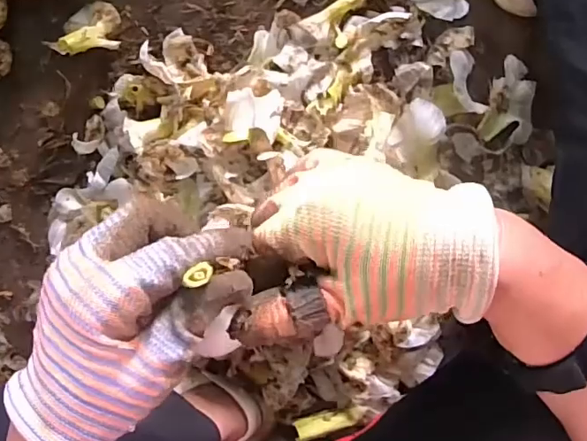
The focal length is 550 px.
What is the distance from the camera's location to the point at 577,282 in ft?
0.785

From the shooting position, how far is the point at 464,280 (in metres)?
0.227

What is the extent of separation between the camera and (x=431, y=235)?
0.742 ft

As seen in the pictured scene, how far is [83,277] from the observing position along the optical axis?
0.208m

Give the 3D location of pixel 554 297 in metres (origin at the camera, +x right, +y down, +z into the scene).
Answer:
(0.122, 0.039, 0.230)

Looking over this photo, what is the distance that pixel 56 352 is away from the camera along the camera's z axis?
0.681 ft

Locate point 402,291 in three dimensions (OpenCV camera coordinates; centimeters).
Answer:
(4.7, 3.1, 22.9)

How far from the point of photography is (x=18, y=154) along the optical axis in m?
0.576

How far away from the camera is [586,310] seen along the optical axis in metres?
0.235

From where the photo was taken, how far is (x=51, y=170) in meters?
0.576

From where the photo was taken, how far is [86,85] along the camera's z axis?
57.0cm

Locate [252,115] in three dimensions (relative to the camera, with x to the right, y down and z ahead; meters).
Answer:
(-0.037, -0.094, 0.482)
